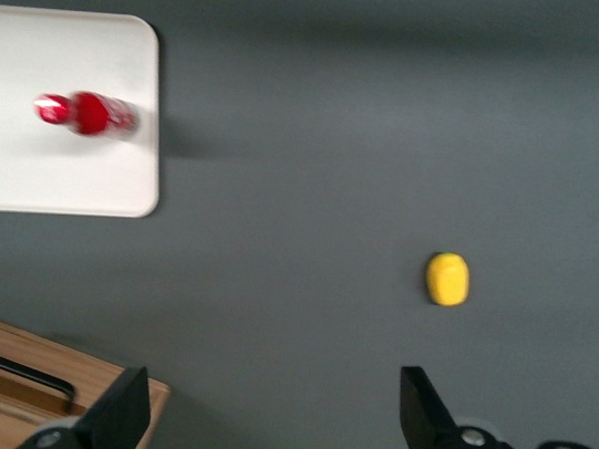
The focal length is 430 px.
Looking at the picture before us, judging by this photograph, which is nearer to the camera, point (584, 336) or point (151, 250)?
point (151, 250)

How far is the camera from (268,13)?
0.57 meters

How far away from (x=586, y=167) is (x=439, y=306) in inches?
11.75

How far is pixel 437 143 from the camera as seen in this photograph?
0.61 meters

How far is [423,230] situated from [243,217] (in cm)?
26.5

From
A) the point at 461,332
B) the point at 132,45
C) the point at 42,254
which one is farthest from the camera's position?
the point at 461,332

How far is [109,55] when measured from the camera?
566 mm

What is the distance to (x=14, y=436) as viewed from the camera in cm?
45.7

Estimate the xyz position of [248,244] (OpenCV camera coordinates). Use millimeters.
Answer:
(-74, 30, 621)

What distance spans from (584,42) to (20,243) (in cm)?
84.6

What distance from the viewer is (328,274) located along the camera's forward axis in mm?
635

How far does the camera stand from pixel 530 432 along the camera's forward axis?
0.70 meters

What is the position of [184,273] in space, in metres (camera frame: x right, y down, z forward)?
(-0.169, 0.072, 0.623)

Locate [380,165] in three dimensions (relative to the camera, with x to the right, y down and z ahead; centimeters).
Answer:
(11.5, -8.4, 61.0)

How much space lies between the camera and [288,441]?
0.68m

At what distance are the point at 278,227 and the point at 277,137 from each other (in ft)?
0.42

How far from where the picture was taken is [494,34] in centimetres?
58.7

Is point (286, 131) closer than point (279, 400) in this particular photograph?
Yes

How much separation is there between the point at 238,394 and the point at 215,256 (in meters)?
0.23

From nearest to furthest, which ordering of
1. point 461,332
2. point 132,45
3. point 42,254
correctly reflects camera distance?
point 132,45 → point 42,254 → point 461,332

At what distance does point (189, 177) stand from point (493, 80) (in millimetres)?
447

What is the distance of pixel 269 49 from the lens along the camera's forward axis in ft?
1.89

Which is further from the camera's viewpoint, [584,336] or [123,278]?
[584,336]
